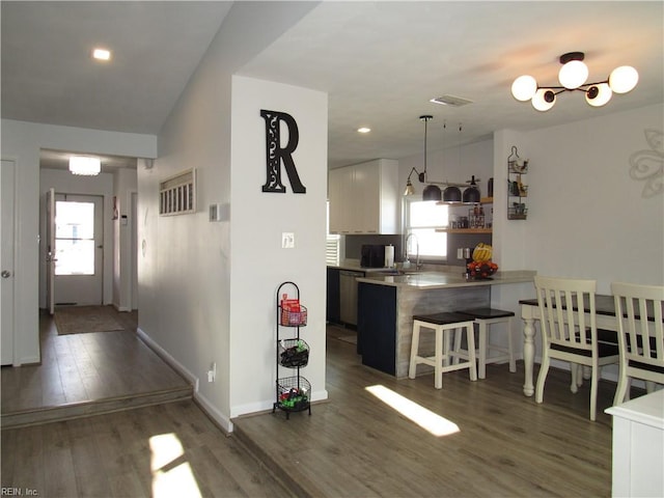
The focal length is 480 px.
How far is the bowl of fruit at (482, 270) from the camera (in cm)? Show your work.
Edge pixels: (467, 270), (498, 269)
True size ≈ 30.2 cm
Apparent size = √((498 − 467)² + (270 − 269)²) = 31 px
Distance from the camera = focal length × true size ÷ apparent size = 480 × 30.2 ÷ 31 = 467.6 cm
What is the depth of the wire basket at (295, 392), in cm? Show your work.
Edge pixels: (289, 375), (289, 413)
True size ≈ 26.2 cm
Apparent size = 413 − 375 = 38 px
Distance from the camera = focal length × true size ÷ apparent size = 480 × 26.2 ÷ 38 = 330.9 cm
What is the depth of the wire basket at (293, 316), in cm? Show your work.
Edge pixels: (280, 316), (307, 316)
True size ≈ 18.3 cm
Apparent size = 307 − 280 = 27 px
Distance from the camera = focal length × true size ÷ apparent size = 480 × 18.3 ÷ 27 = 325.3 cm
